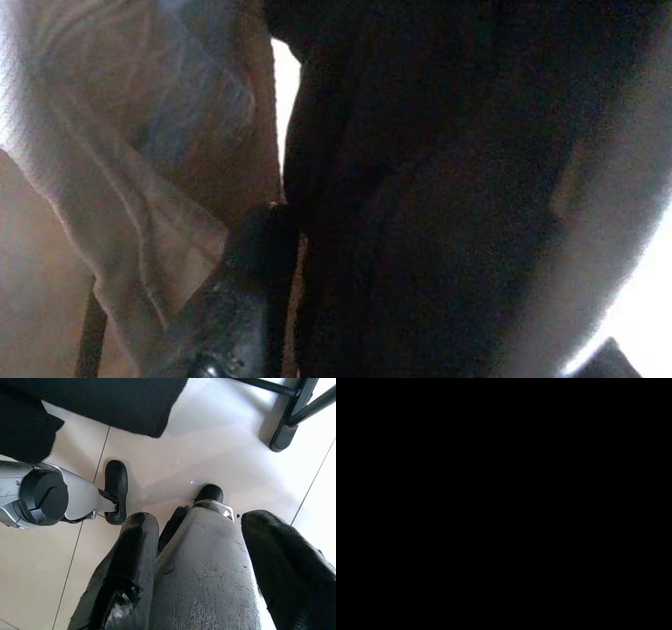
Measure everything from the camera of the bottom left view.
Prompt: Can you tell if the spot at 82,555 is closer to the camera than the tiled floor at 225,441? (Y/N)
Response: N.

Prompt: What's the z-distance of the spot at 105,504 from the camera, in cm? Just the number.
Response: 52.3

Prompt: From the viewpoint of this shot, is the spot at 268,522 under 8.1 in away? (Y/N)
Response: Y.

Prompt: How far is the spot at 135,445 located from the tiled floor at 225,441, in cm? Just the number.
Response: 24.5

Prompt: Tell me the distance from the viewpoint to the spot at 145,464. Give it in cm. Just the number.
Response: 60.7

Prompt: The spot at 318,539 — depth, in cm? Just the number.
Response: 54.6

